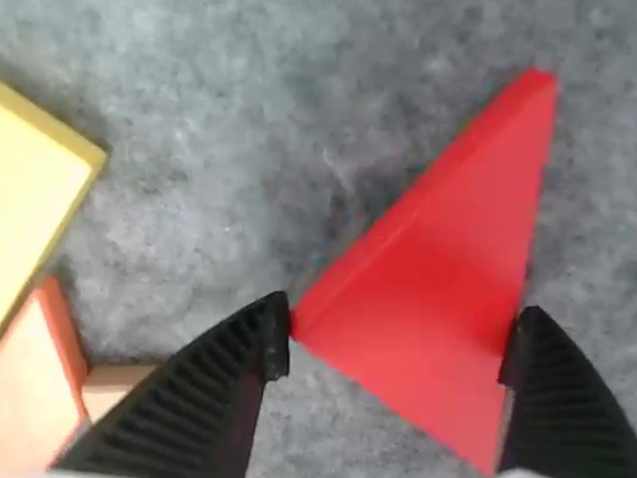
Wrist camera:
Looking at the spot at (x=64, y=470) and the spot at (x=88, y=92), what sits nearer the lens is the spot at (x=64, y=470).
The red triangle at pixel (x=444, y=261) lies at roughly 10.7 centimetres from the camera.
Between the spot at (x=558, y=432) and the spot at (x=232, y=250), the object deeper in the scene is the spot at (x=232, y=250).
